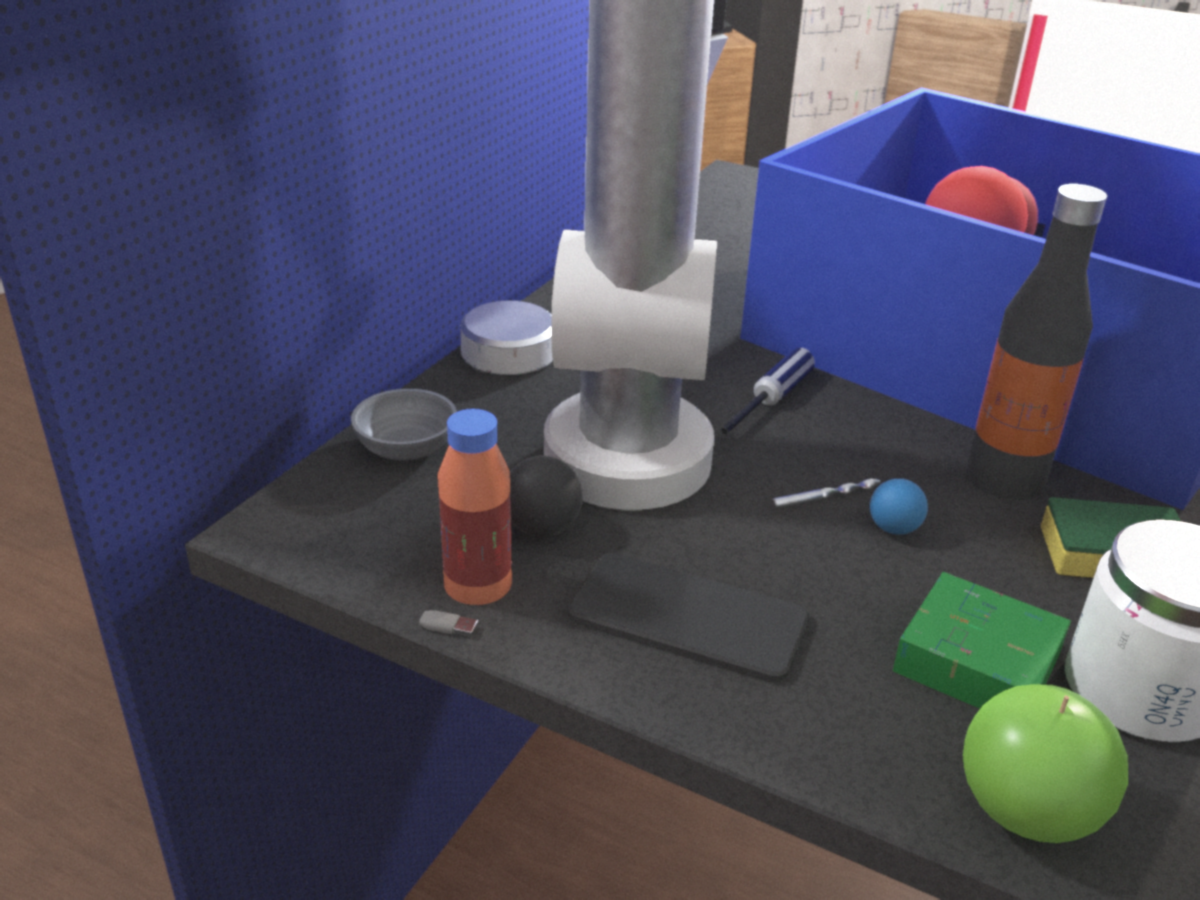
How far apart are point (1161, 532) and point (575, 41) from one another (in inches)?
33.05

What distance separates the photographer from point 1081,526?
0.800 meters

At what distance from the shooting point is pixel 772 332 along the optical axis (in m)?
1.048

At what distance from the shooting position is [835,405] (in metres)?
0.979

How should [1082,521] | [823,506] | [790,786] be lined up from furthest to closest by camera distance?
1. [823,506]
2. [1082,521]
3. [790,786]

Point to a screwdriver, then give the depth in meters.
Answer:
(776, 383), 0.962 meters

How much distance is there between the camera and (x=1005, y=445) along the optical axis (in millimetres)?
850

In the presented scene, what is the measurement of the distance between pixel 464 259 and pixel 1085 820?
809 mm

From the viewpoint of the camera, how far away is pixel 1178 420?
0.841 meters

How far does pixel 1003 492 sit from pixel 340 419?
582mm

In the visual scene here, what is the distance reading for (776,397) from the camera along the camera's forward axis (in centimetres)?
96.2

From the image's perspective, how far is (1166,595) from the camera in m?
0.625

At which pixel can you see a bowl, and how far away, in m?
[403,423], 0.923 m

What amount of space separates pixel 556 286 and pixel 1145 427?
17.82 inches

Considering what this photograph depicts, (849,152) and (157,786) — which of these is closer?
(157,786)

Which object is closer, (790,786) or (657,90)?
(790,786)

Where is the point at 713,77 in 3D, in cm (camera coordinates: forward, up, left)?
(179.9, 58.0, -17.7)

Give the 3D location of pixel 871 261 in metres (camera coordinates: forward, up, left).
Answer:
(0.951, 0.155, -0.224)

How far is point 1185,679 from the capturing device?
63.9 centimetres
